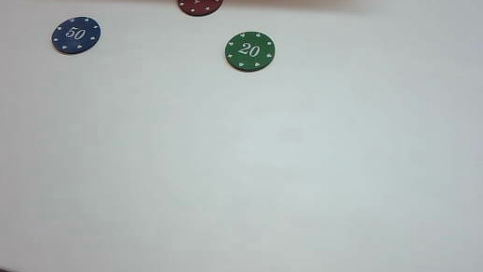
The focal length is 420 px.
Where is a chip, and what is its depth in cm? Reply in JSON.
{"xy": [75, 34], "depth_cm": 34.4}
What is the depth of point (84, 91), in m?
0.317
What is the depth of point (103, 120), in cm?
30.3
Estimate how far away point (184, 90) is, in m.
0.313
